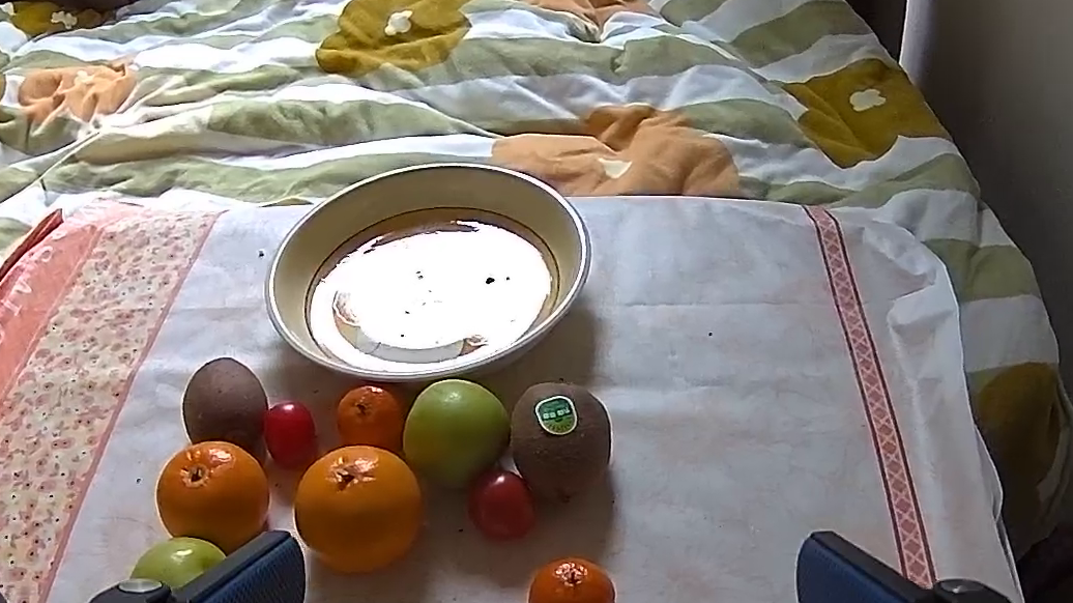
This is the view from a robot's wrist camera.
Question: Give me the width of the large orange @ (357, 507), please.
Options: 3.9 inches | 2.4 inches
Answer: 2.4 inches

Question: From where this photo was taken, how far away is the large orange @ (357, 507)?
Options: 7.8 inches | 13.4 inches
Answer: 13.4 inches

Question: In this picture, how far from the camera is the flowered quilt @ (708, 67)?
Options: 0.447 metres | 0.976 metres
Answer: 0.976 metres

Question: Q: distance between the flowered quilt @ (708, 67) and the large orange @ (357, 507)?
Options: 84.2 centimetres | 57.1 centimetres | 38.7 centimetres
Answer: 84.2 centimetres

